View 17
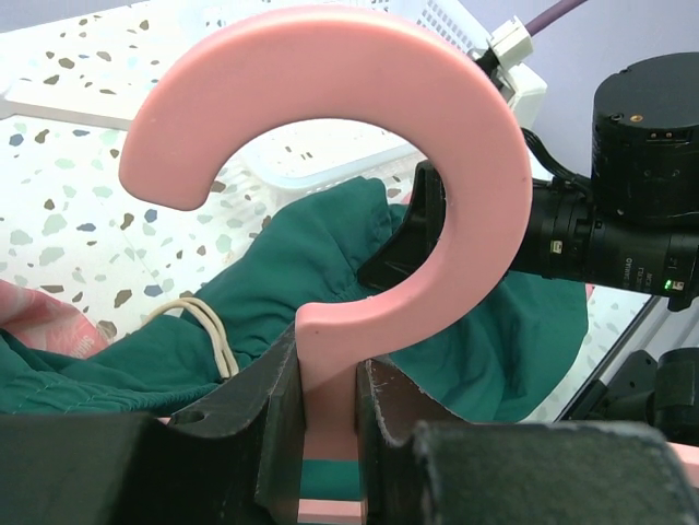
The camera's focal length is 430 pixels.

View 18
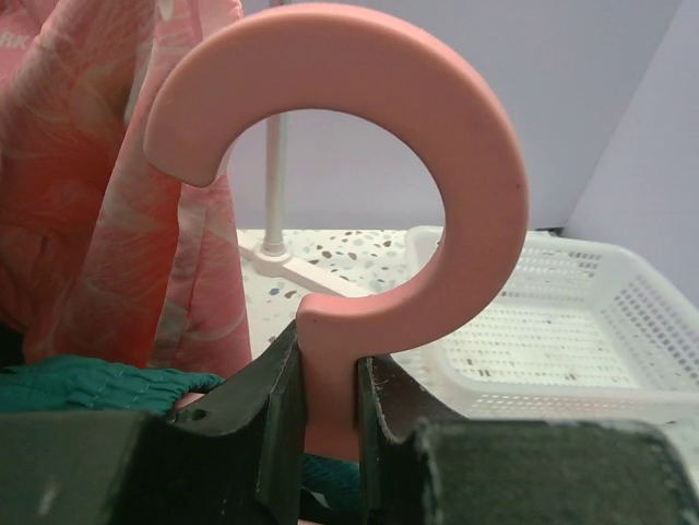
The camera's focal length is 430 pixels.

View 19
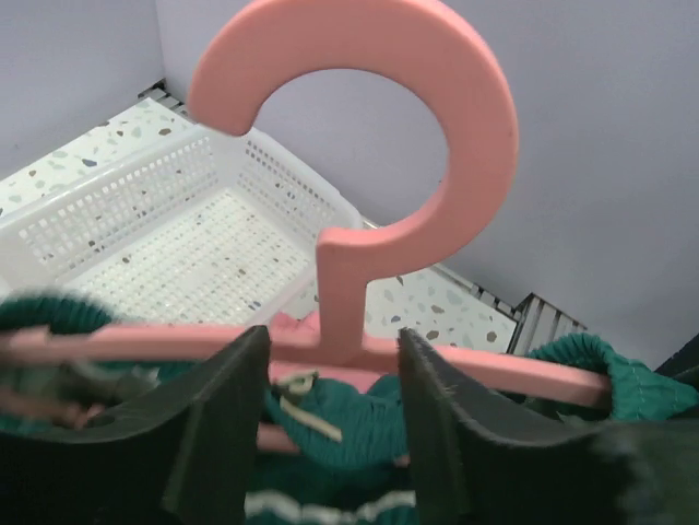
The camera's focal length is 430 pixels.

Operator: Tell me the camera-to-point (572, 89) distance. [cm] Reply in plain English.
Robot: The camera is 44.8 cm from point (572, 89).
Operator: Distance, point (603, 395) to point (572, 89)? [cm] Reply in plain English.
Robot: Looks like 39.9 cm.
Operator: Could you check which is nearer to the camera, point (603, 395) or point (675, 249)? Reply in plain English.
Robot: Point (603, 395) is closer.
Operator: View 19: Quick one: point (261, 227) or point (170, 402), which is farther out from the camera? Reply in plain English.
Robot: I think point (261, 227).
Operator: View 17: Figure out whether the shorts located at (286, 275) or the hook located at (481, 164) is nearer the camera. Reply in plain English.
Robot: Looks like the hook.
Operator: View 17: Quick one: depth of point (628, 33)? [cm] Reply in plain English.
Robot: It's about 50.2 cm away.
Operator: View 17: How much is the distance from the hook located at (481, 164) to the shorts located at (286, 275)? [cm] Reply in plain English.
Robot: I get 27.0 cm.
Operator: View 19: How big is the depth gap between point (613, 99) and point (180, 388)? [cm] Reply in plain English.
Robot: 34.6 cm more distance.
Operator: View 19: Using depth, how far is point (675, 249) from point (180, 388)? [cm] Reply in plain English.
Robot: Approximately 59.3 cm.
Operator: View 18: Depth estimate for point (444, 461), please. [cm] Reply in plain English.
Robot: I'd estimate 3.4 cm.
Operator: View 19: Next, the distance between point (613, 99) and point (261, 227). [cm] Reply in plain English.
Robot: It comes to 46.1 cm.
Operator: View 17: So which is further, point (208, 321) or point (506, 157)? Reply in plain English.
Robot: point (208, 321)
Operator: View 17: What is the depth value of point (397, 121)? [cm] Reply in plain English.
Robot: 7.4 cm from the camera.
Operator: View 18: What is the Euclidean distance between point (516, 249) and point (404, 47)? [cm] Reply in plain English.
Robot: The distance is about 4.5 cm.
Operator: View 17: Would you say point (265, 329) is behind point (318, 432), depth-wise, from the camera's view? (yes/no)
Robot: Yes
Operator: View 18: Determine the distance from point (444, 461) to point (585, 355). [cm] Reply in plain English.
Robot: 62.9 cm or so.
